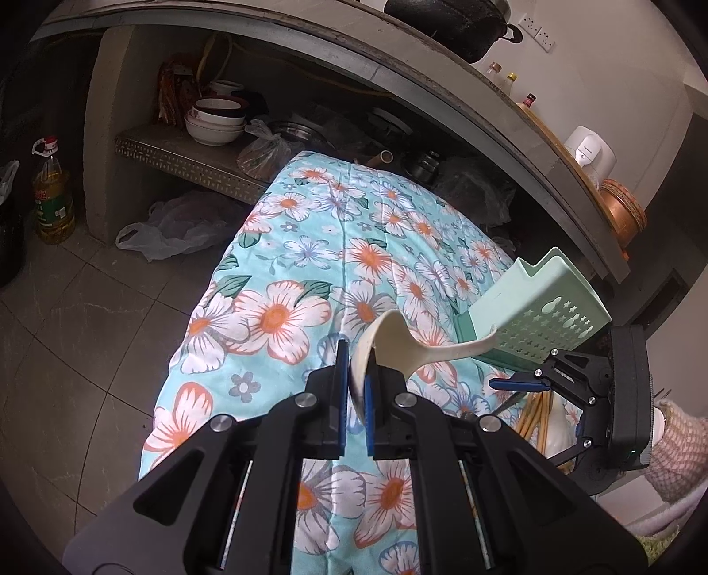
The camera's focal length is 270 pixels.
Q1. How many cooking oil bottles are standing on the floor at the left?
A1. There is one bottle of oil on the floor.

Q2. Find the real distance, not the image one, between the green utensil holder seen at (x=540, y=309) and the cream plastic ladle seen at (x=398, y=345). I need it in meters. Digits only.
A2. 0.181

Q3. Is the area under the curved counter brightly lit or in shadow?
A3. The area under the counter is in shadow.

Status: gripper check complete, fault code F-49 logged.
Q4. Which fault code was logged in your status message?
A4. Fault code F-49

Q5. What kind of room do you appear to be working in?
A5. It looks like a home kitchen with a tiled floor.

